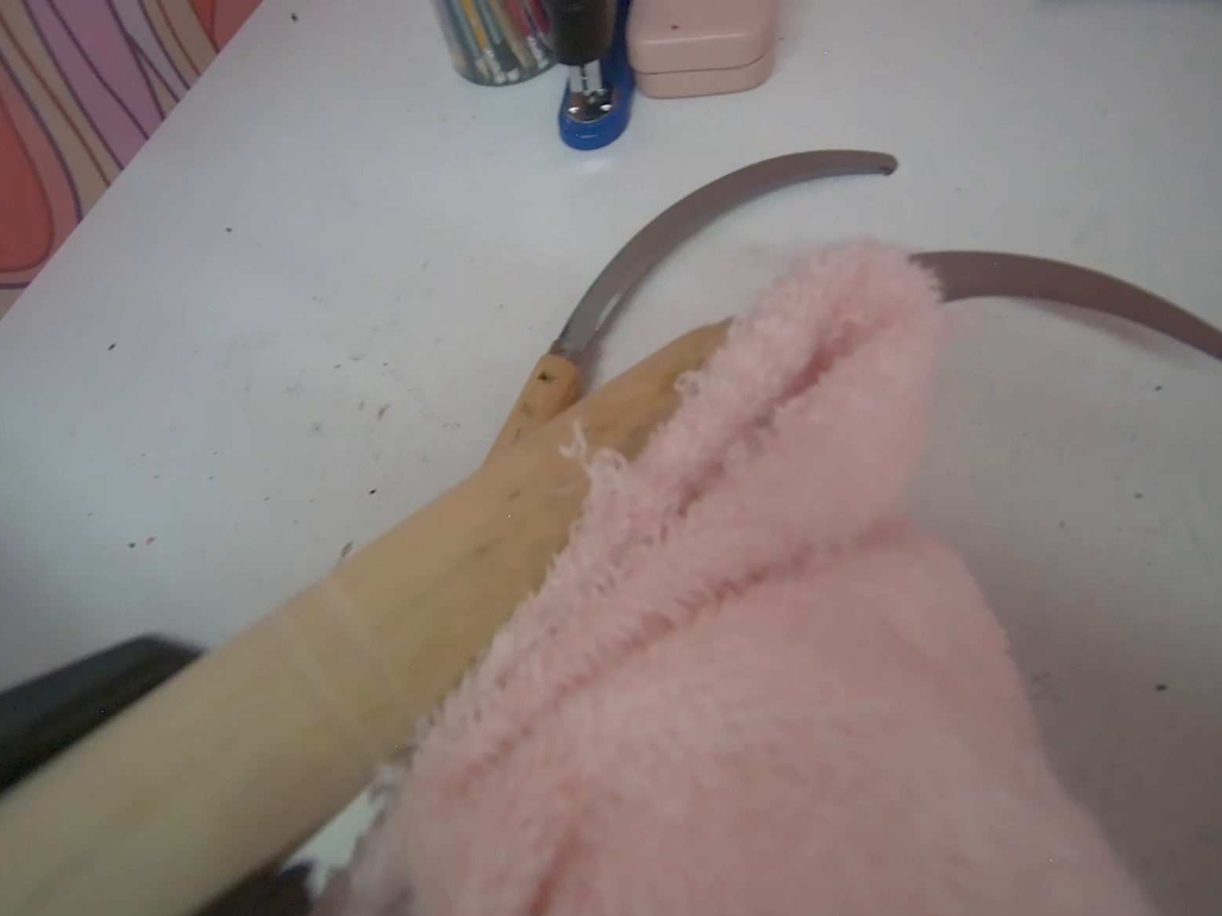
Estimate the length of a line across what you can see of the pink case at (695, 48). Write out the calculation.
Physical span ≈ 6.7 cm
Endpoints: (628, 48), (773, 48)
Span in pixels = 773 − 628 = 145 px
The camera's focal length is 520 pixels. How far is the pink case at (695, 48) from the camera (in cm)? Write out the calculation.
Distance from the camera = focal length × physical span ÷ span in pixels = 520 × 6.7 ÷ 145 = 24.0 cm
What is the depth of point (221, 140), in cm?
35.3
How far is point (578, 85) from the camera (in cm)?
25.7
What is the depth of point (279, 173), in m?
0.325
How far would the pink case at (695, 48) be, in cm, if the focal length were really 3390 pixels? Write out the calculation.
Distance from the camera = focal length × physical span ÷ span in pixels = 3390 × 6.7 ÷ 145 = 156.6 cm
